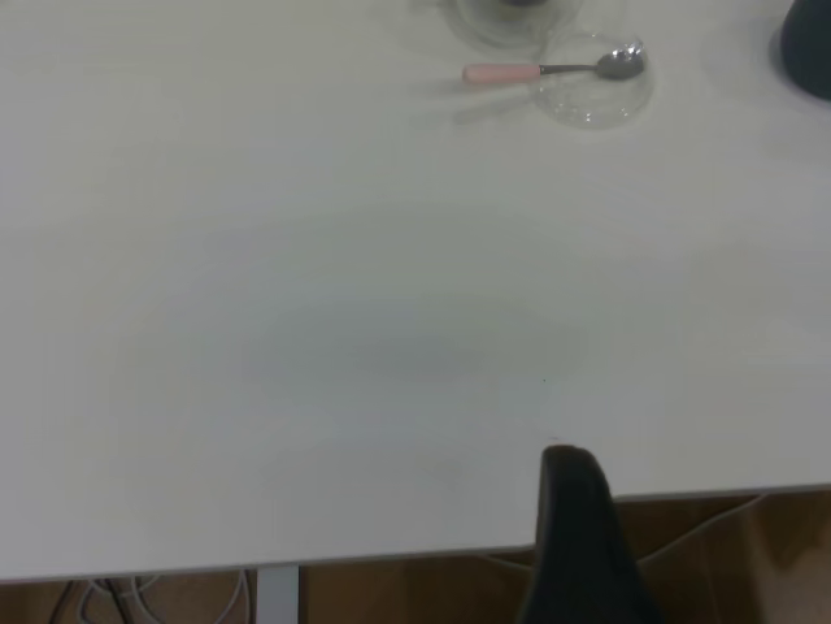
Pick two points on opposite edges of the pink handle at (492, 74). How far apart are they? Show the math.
True size ≈ 5.5 cm
Opposite edges: (462, 74), (539, 74)
Size in pixels = 539 - 462 = 77 px
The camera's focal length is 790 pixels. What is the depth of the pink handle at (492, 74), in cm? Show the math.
Distance from the camera = focal length * true size / size in pixels = 790 * 5.5 / 77 = 56.4 cm
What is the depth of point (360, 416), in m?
0.47
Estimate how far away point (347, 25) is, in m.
0.61
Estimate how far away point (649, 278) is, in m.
0.52
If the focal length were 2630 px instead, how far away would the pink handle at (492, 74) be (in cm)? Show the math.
Distance from the camera = focal length * true size / size in pixels = 2630 * 5.5 / 77 = 187.9 cm
